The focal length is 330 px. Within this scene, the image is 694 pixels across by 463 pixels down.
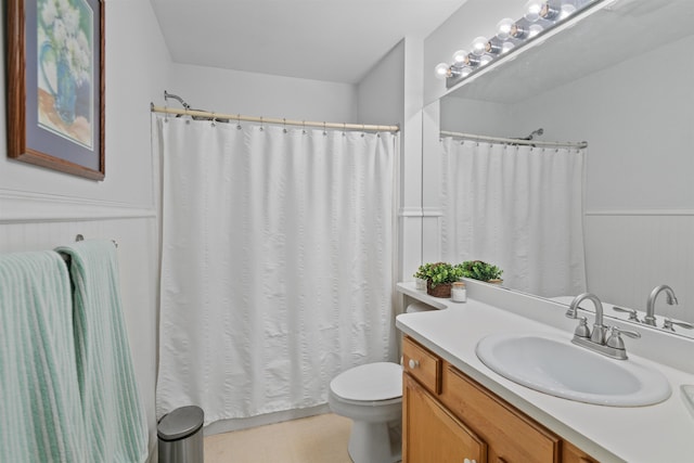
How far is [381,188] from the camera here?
2201 millimetres

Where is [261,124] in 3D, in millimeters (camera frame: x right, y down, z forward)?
(-584, -736, 2234)

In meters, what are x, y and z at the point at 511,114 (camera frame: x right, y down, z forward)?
(0.81, -0.58, 1.61)

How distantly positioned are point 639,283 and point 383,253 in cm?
133

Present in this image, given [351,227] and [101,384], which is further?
[351,227]

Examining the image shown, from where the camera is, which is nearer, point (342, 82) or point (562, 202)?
point (562, 202)

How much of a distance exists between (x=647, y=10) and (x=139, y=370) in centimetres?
242

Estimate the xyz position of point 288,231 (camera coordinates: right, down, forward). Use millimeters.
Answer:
(-365, 0, 2051)

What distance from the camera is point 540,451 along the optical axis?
771 mm

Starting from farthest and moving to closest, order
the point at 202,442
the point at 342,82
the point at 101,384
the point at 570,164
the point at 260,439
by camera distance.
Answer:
1. the point at 342,82
2. the point at 260,439
3. the point at 202,442
4. the point at 570,164
5. the point at 101,384

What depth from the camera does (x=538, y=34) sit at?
1410 millimetres

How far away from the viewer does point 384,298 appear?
2.22 metres

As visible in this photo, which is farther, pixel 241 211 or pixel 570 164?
pixel 241 211

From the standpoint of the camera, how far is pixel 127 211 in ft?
4.47

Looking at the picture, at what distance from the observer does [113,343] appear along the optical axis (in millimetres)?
866

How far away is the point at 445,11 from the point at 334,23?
0.65m

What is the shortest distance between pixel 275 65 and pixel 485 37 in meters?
1.50

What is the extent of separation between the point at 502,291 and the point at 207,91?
8.05ft

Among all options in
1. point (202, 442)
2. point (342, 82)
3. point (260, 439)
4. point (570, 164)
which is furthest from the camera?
point (342, 82)

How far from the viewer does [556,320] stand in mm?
1315

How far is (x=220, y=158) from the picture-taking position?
193 cm

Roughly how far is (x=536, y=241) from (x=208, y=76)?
2493 mm

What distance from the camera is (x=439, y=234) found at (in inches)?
80.8
